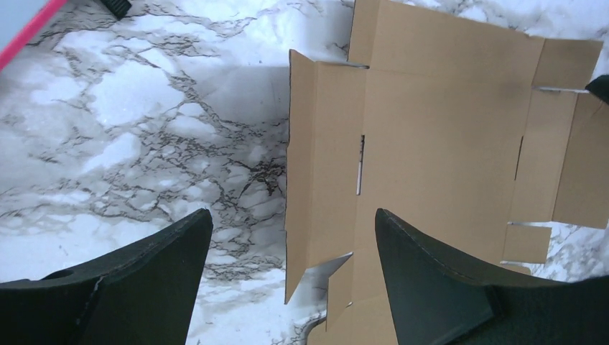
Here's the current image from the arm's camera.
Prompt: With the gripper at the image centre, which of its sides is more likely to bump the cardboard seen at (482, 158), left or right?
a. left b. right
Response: b

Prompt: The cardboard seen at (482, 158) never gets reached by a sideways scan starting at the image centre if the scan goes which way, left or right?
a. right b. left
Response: b

